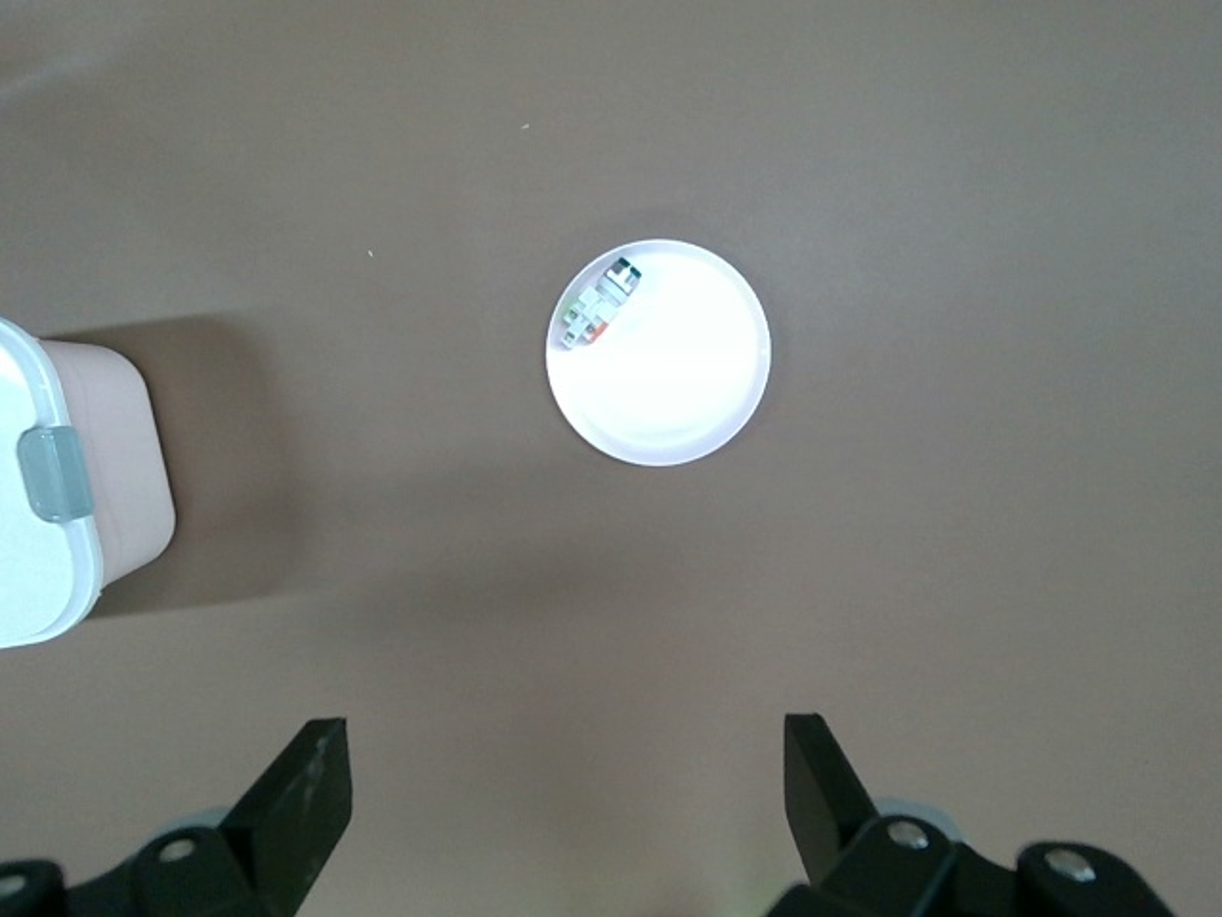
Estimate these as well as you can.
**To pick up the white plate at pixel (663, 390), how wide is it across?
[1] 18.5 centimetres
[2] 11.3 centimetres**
1

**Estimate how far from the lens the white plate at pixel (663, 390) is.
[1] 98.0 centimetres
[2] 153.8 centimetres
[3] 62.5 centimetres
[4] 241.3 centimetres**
3

